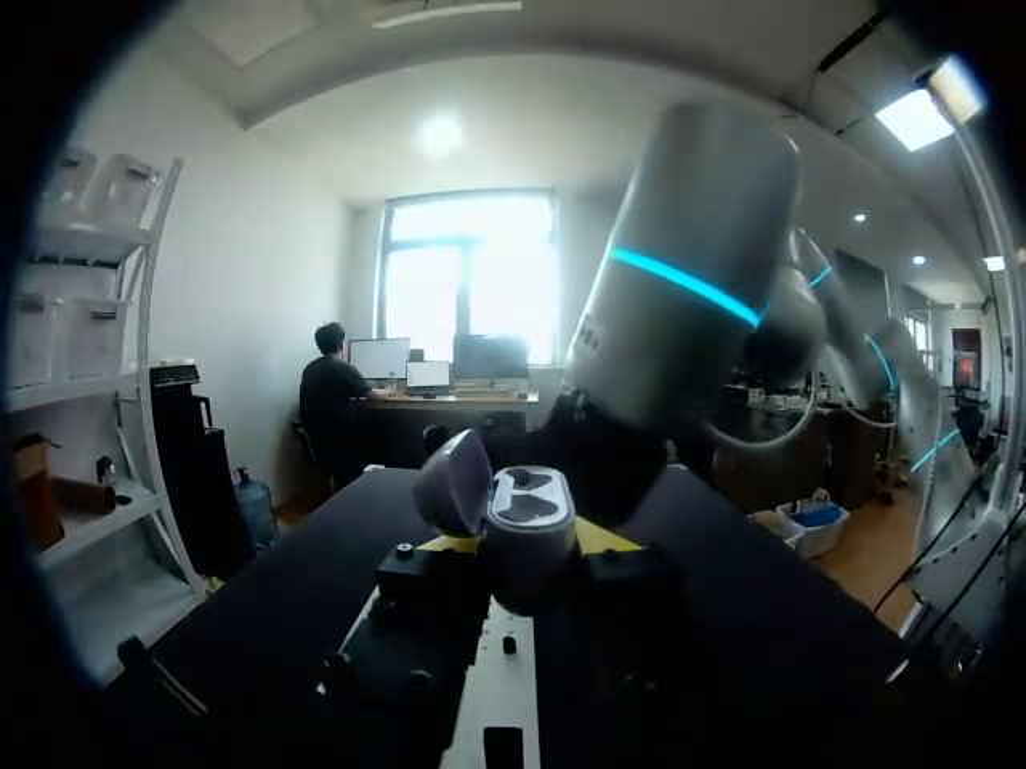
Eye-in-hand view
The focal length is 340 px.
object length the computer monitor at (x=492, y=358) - 56 centimetres
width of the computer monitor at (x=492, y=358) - 33 centimetres
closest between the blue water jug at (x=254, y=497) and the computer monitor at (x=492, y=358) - the blue water jug
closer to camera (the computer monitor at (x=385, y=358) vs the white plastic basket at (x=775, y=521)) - the white plastic basket
